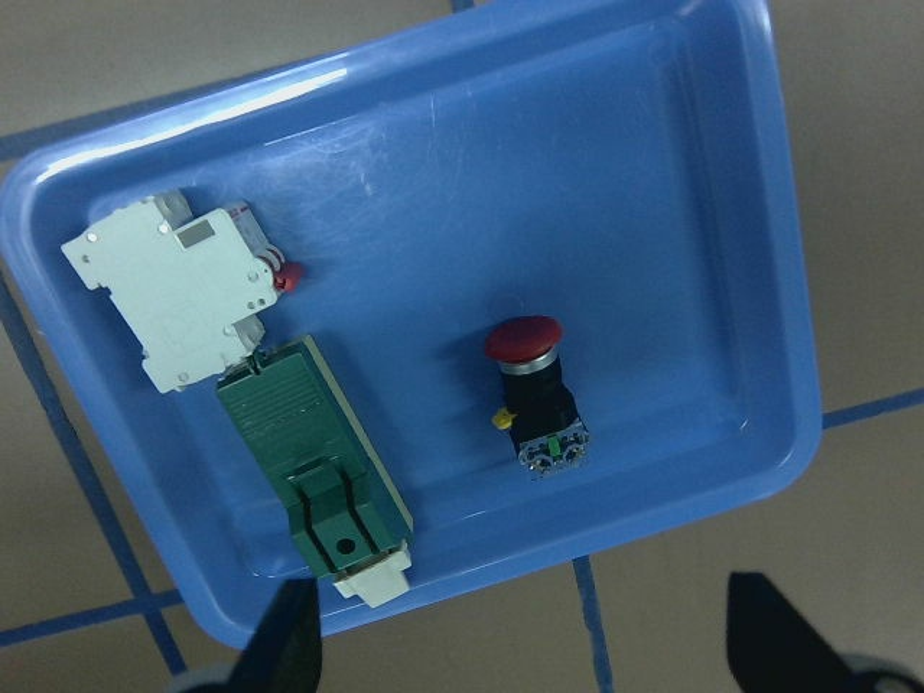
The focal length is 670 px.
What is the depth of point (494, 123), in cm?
30.7
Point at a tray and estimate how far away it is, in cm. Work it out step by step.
Pixel: (607, 160)
Edge pixels: (358, 48), (522, 573)
Size in pixels = √((522 − 358)² + (573 − 48)²) = 550 px
True size ≈ 26.2 cm
Distance = focal length × true size / size in pixels = 670 × 26.2 / 550 = 31.9 cm
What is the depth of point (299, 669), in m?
0.130
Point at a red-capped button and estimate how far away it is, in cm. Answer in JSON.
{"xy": [534, 394], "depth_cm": 31.6}
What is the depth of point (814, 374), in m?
0.332
